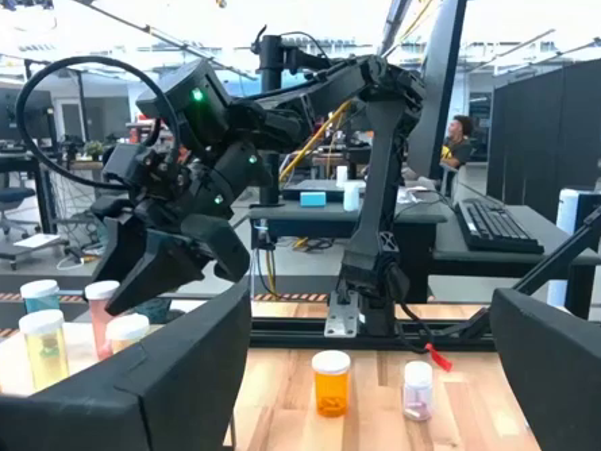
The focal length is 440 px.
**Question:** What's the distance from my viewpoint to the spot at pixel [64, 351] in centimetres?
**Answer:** Relative to the camera, the spot at pixel [64, 351] sits at a depth of 33.5 centimetres.

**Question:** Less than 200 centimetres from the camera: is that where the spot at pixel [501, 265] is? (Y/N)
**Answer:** Y

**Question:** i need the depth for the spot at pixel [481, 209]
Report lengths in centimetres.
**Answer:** In camera coordinates, the spot at pixel [481, 209] has a depth of 118.5 centimetres.

